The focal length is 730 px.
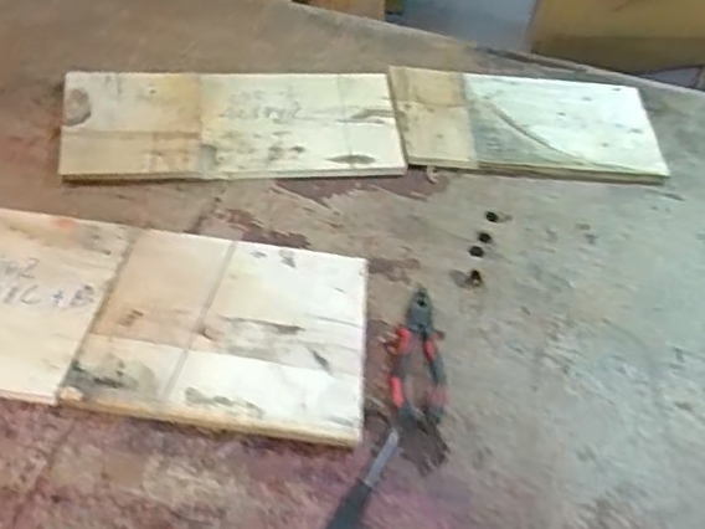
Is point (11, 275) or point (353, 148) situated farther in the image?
point (353, 148)

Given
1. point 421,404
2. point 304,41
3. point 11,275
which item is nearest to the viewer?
point 421,404

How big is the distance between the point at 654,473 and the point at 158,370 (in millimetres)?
497

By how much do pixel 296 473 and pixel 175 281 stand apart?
0.27 m

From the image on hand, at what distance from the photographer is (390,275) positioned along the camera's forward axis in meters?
0.86

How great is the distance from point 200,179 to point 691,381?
0.64 m

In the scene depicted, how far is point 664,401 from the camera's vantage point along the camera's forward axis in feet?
2.47

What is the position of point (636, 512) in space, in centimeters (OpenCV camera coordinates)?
(26.1, 22.8, 66.7)

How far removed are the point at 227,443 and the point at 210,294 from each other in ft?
0.62

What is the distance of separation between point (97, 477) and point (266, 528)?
16.2cm

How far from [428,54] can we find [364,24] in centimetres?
15.7

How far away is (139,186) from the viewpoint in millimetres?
945

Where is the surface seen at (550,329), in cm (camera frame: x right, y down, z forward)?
(22.1, 7.3, 81.0)

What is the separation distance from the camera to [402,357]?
0.78 m

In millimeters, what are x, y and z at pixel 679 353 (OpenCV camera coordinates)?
(355, 96, 787)

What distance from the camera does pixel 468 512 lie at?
657 millimetres

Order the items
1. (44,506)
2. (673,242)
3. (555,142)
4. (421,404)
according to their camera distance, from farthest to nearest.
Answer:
(555,142), (673,242), (421,404), (44,506)

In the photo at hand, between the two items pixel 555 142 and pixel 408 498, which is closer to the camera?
pixel 408 498

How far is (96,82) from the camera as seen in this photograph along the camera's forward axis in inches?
42.56

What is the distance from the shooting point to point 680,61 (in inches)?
60.98

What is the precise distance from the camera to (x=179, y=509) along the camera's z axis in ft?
2.12

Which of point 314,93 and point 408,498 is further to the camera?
point 314,93

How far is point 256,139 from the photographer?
1.01 m
